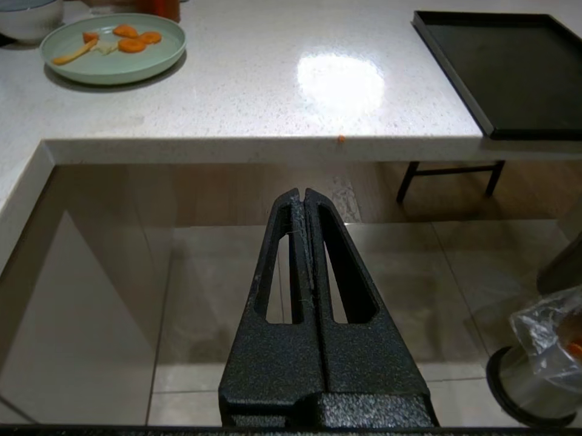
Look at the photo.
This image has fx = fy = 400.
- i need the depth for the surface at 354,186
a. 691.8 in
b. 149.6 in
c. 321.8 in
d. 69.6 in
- d.
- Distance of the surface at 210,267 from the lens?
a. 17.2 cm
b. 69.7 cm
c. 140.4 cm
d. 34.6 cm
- c.
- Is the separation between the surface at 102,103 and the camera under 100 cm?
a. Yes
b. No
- a.
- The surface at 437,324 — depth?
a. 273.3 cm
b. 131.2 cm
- b.
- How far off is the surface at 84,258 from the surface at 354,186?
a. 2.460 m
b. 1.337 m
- b.
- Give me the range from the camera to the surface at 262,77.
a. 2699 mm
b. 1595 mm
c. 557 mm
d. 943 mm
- c.
